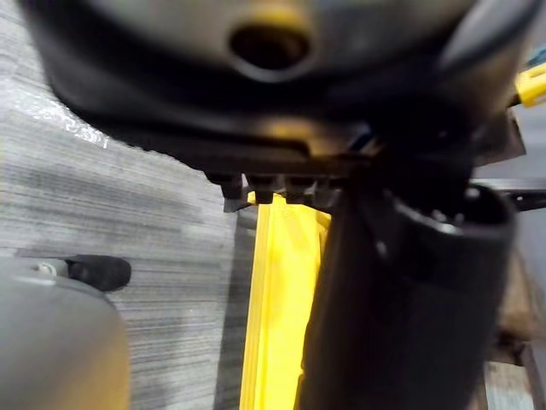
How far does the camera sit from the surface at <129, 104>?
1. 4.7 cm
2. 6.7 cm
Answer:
1
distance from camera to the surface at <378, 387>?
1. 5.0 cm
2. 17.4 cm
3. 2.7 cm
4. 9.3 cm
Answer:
1
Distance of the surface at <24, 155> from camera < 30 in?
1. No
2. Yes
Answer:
2
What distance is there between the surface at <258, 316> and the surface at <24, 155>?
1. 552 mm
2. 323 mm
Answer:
1
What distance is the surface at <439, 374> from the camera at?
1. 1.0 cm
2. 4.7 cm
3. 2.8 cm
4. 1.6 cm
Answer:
2
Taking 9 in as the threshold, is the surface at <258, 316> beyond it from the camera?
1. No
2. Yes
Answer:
2
